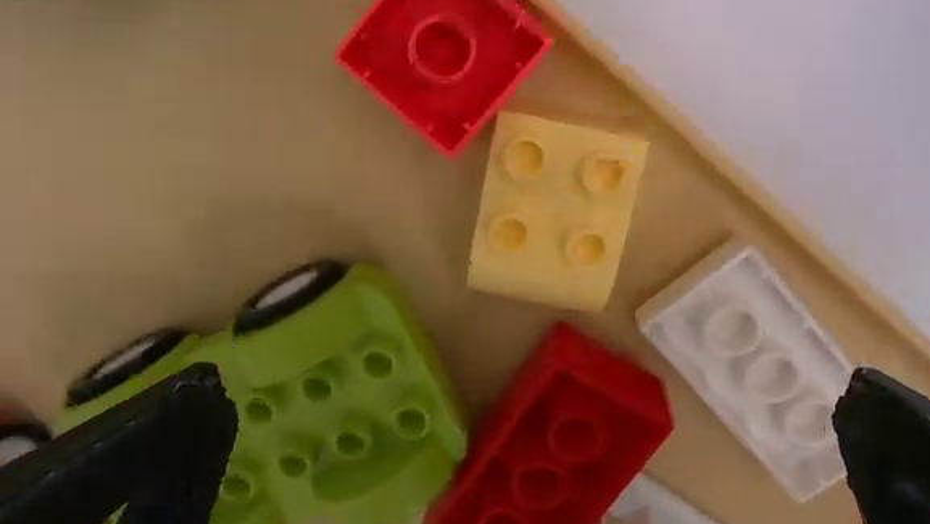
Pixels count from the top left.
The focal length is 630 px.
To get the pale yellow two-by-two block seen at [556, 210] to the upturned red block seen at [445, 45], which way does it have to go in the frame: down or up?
up
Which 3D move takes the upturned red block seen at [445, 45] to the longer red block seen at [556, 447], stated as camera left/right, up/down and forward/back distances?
right 2.3 cm; down 8.9 cm; forward 2.0 cm
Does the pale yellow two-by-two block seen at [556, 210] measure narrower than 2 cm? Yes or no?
no
